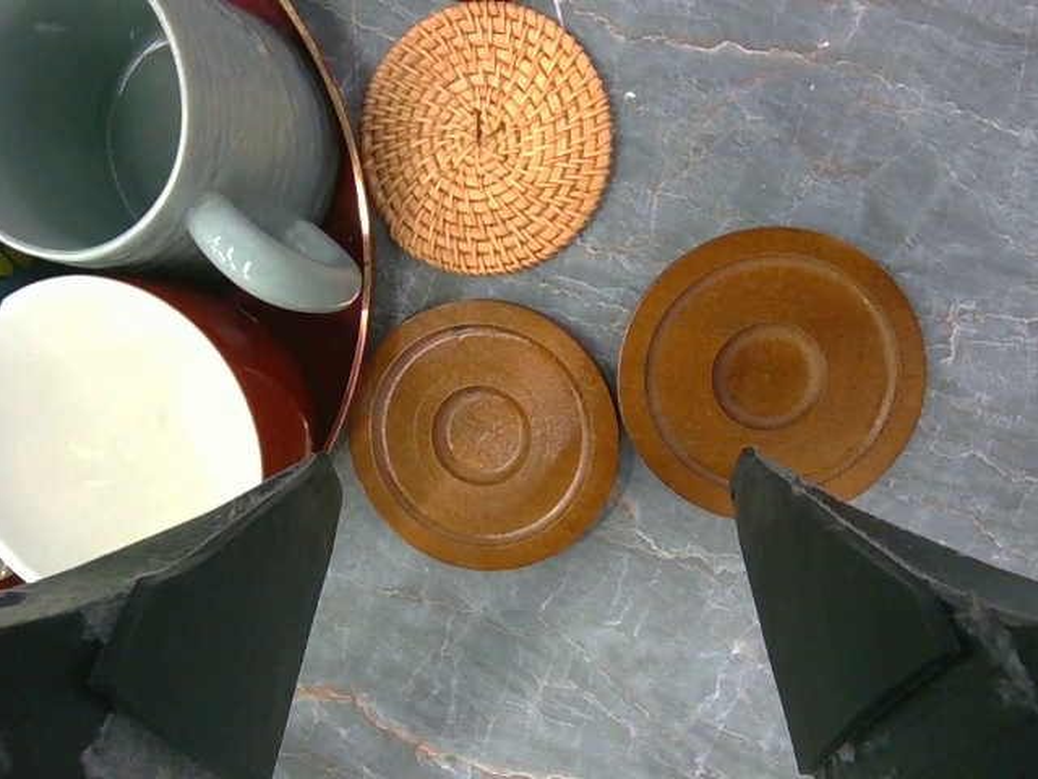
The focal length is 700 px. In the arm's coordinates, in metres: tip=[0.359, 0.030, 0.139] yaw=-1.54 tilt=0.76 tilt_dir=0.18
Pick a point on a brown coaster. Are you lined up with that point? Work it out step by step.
Brown coaster: at (772, 370)
Going straight down, the gripper lands at: (580, 392)
Error right in the image: about 0.070 m
Error up in the image: about 0.009 m
Image right, in the arm's axes = (cos(yaw), sin(yaw)) = (cos(-1.54), sin(-1.54)) = (0.031, -1.000)
Image up, in the arm's axes = (-sin(yaw), cos(yaw)) = (1.000, 0.031)
Move = error right * image right + error up * image up = 0.070 * (0.031, -1.000) + 0.009 * (1.000, 0.031) = (0.011, -0.070) m
Goal = tip + move = (0.359, 0.030) + (0.011, -0.070) = (0.370, -0.040) m
Distance to move = sqrt(0.011^2 + (-0.070)^2) = 0.071 m
Lined up (within 0.02 m)? 0.071 >= 0.02, so no
